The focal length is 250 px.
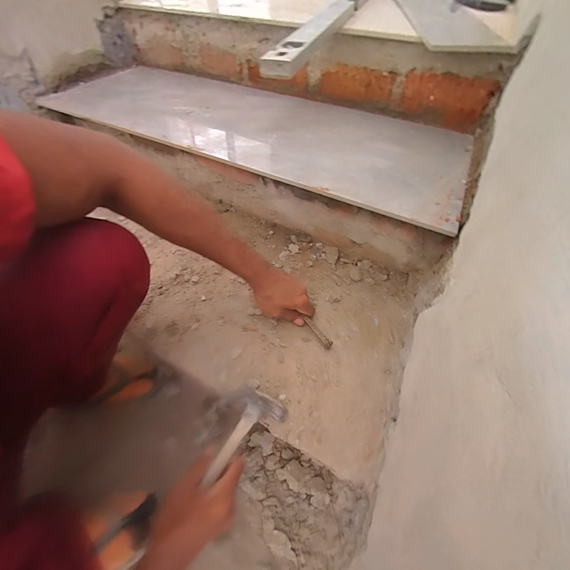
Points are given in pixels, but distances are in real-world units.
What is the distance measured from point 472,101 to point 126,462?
1.04 m

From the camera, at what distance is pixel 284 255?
58.5 centimetres

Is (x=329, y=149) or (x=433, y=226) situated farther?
(x=329, y=149)

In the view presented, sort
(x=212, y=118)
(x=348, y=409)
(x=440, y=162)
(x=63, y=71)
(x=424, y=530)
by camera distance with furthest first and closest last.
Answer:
1. (x=63, y=71)
2. (x=212, y=118)
3. (x=440, y=162)
4. (x=348, y=409)
5. (x=424, y=530)

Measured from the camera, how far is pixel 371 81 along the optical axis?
59.6cm

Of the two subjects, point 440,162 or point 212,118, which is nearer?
point 440,162

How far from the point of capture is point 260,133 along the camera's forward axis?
0.57 m

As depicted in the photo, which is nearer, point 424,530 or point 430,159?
point 424,530

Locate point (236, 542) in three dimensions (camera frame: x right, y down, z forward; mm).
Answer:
(-80, 428, 411)

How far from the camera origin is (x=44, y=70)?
0.67 m

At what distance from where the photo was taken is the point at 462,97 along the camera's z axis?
545 millimetres

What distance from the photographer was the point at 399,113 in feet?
2.01

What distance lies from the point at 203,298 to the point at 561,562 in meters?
0.51

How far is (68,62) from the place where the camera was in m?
0.69

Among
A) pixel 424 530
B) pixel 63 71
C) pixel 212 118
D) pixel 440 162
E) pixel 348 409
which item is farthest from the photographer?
pixel 63 71

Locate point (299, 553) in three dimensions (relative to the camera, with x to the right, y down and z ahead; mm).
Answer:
(24, 440, 405)

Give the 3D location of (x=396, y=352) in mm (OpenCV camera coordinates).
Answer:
(204, 122, 450)

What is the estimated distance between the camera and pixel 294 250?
593 millimetres

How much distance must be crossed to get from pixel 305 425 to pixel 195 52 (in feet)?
3.39

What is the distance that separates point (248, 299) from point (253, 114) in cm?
47.3

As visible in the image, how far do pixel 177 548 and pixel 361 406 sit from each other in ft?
0.96

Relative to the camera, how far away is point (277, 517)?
0.43 meters

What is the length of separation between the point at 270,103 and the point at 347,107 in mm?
207
